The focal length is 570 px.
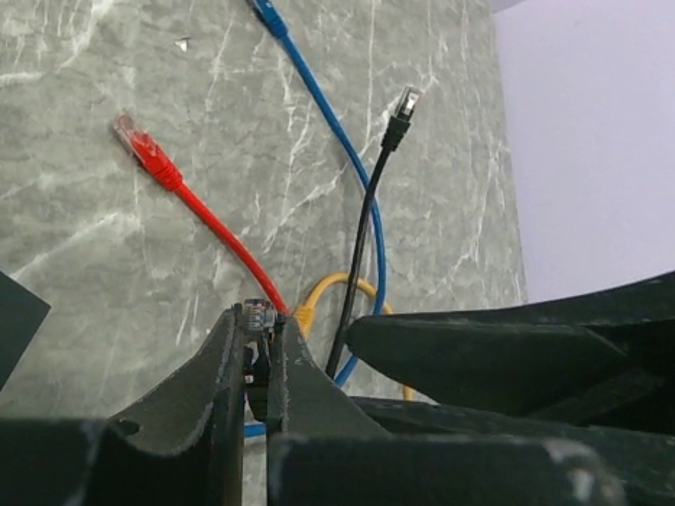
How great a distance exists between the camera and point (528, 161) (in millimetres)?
827

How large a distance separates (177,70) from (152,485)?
29.5 cm

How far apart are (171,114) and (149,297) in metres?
0.098

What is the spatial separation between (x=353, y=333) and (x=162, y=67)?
202 millimetres

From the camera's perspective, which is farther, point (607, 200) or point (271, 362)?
point (607, 200)

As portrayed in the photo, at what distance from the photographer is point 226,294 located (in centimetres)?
31.0

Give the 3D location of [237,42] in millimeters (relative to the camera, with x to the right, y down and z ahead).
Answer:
(-62, -131, 348)

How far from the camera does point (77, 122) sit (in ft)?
0.806

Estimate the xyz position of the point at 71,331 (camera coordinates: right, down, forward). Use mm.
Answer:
(-113, 33, 230)

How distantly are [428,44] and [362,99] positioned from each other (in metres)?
0.186

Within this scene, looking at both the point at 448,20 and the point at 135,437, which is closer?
the point at 135,437

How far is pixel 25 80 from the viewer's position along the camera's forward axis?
22.7 centimetres

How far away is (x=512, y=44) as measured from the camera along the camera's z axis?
0.857m

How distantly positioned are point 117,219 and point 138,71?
7.9 centimetres

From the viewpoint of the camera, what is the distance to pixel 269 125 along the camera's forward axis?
363mm

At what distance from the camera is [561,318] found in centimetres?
15.5

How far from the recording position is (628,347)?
15.3 cm

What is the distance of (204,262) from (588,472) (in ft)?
0.912

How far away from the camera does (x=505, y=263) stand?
72.5cm

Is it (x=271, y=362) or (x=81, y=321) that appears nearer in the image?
(x=271, y=362)

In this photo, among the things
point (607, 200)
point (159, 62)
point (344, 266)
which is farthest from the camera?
point (607, 200)

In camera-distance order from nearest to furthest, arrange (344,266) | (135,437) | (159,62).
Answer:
1. (135,437)
2. (159,62)
3. (344,266)

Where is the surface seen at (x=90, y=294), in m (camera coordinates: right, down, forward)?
(-0.109, 0.018, 0.240)
